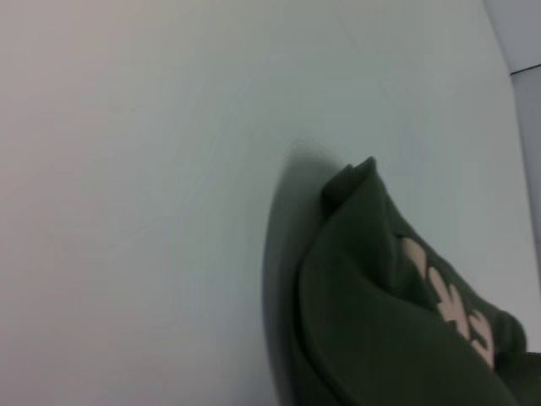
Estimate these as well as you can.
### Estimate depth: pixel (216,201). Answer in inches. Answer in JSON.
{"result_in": 7.5}

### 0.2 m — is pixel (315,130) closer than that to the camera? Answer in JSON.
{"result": false}

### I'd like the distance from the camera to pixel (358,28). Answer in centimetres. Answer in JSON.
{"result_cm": 36.6}

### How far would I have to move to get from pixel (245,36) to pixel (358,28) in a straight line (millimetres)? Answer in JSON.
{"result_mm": 160}

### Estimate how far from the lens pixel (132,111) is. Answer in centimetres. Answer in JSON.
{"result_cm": 16.5}

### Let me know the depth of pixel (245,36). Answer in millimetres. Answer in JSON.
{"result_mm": 233}

